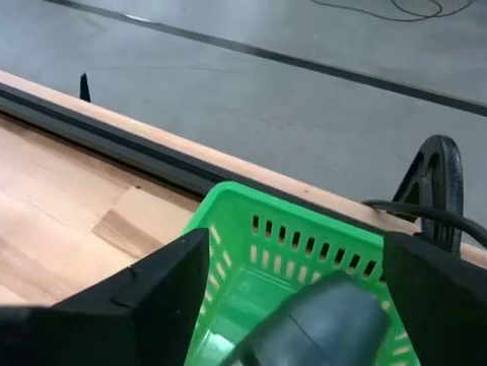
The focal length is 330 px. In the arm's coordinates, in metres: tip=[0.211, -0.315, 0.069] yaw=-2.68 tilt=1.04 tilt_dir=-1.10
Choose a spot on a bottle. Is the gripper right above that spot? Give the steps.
Bottle: at (320, 320)
Going straight down, the gripper lands at: (291, 293)
Gap right in the image ≈ 0.010 m
Gap up in the image ≈ -0.015 m
Image right, in the arm's axes = (cos(yaw), sin(yaw)) = (cos(-2.68), sin(-2.68)) = (-0.895, -0.445)
Image up, in the arm's axes = (-sin(yaw), cos(yaw)) = (0.445, -0.895)
Move = gap right × image right + gap up × image up = 0.010 × (-0.895, -0.445) + (-0.015) × (0.445, -0.895) = (-0.016, 0.009) m
Target = tip + move = (0.211, -0.315) + (-0.016, 0.009) = (0.195, -0.306) m
Length of the move = √((-0.016)² + 0.009²) = 0.018 m
Lined up (within 0.02 m)? 0.018 < 0.02, so yes
